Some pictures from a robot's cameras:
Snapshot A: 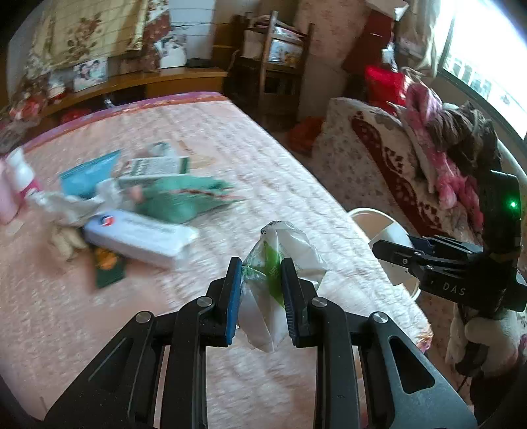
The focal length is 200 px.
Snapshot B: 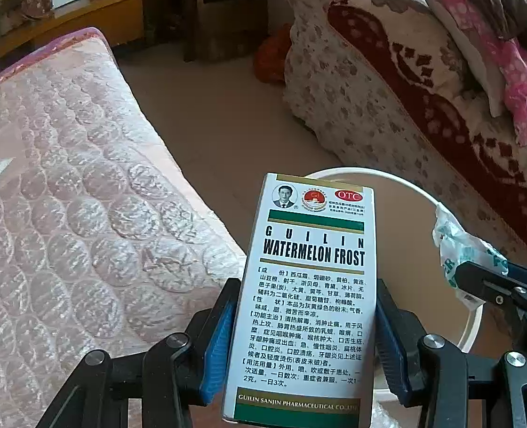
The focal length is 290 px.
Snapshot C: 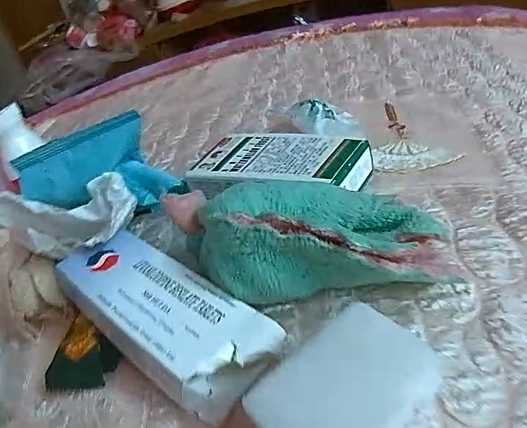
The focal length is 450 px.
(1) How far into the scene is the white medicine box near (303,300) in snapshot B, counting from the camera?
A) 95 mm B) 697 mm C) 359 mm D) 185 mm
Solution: A
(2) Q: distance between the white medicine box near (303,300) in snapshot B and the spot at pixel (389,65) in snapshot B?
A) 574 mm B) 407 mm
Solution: A
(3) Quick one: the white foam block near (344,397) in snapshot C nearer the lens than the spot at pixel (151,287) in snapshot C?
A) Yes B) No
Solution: A
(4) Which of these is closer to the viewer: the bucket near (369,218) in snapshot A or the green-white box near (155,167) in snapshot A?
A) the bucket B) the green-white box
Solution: B
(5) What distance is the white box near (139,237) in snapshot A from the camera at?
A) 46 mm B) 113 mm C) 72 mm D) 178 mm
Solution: D
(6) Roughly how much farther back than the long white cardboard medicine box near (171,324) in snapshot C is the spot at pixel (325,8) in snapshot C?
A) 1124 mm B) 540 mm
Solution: A
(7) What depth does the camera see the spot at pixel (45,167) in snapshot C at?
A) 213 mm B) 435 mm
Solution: A
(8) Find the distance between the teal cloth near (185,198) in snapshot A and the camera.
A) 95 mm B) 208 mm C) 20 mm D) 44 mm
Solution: B
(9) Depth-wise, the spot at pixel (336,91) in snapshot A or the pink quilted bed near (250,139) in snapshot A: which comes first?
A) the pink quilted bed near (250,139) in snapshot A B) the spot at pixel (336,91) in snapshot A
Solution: A
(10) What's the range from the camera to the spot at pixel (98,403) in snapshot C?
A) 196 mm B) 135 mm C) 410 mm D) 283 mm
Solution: A
